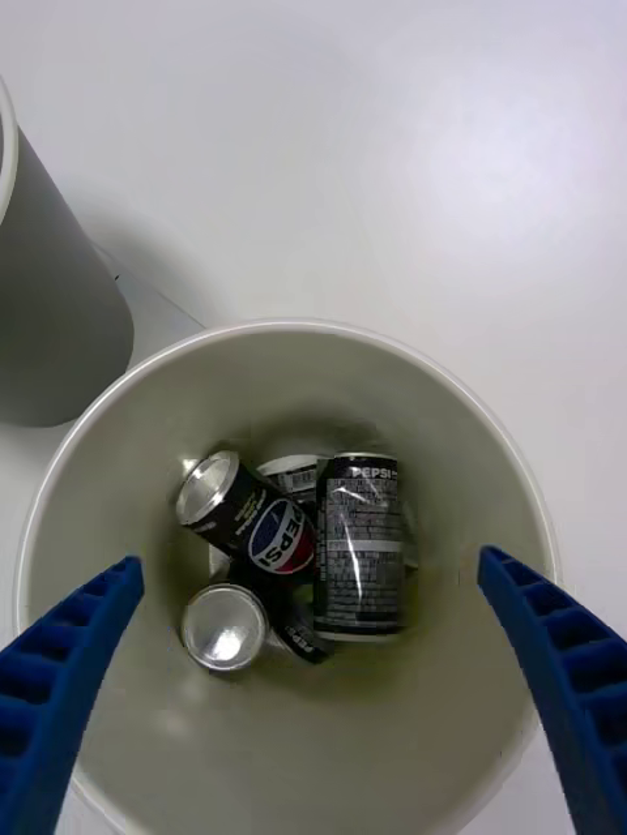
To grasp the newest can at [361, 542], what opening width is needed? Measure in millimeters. 50
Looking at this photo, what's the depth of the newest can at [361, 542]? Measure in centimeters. 28.8
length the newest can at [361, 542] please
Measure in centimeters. 10.3
